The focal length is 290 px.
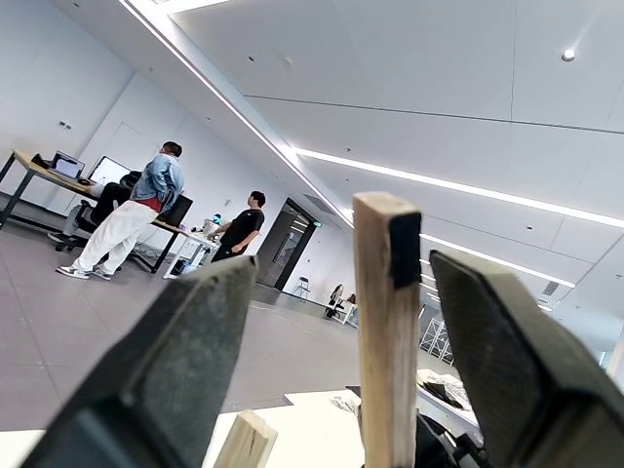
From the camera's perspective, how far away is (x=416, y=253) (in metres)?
0.09

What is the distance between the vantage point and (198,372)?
0.07 m

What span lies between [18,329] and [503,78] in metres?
3.52

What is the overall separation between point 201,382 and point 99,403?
2.3cm

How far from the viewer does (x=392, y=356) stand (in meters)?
0.10

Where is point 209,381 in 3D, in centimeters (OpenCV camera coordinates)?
(-2.8, 3.1, 7.0)

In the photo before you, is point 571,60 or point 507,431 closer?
point 507,431

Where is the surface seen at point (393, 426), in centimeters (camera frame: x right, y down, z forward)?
(2.5, 6.6, 11.1)

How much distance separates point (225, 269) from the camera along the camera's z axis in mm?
79

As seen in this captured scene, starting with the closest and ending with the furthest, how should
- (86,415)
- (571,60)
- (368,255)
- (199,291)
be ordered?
(86,415), (199,291), (368,255), (571,60)

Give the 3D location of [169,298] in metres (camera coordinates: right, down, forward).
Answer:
(-0.035, 0.011, 0.065)

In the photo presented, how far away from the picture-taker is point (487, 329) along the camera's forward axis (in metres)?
0.06

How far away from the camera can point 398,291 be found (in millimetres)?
94

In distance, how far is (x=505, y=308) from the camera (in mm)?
60

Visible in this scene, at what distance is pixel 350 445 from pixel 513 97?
2617 mm

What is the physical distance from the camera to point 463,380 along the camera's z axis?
75 mm

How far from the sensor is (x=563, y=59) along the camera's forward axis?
73.21 inches

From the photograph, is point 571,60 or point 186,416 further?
point 571,60

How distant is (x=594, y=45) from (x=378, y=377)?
2.57 metres

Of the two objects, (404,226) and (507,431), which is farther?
(404,226)

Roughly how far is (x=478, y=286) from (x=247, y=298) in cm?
6.5

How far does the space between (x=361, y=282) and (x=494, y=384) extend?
0.05 metres

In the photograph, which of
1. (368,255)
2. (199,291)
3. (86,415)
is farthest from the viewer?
(368,255)
